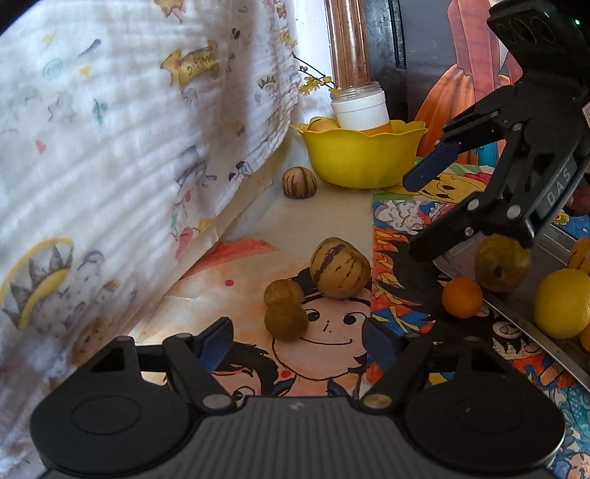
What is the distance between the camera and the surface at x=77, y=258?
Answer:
Roughly 7.7 cm
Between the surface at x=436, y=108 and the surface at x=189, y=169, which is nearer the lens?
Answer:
The surface at x=189, y=169
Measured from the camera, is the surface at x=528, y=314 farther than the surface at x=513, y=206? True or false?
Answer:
True
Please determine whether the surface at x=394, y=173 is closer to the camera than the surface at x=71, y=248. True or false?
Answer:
False
